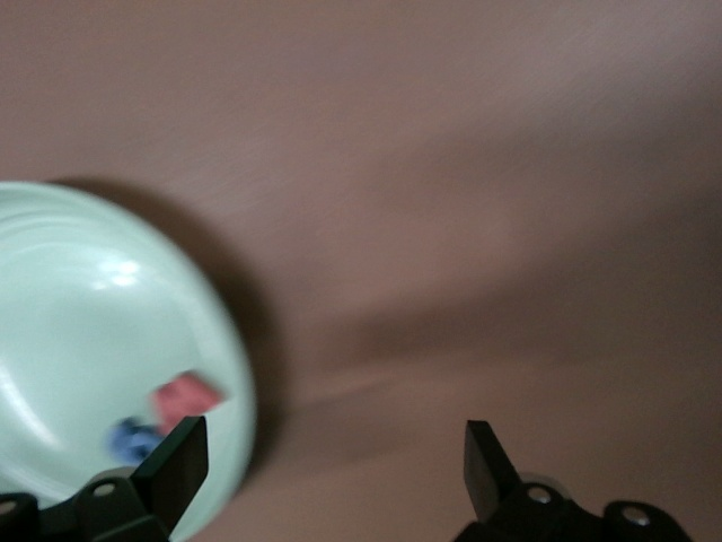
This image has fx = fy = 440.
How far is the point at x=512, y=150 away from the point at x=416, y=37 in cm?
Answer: 6.5
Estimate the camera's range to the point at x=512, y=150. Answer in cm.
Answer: 19.6
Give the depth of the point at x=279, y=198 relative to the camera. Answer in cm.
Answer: 20.7
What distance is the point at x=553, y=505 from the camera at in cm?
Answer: 10.0
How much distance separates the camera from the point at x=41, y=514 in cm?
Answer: 10.1
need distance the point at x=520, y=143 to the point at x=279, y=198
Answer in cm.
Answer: 11.3
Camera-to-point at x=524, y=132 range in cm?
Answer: 19.4
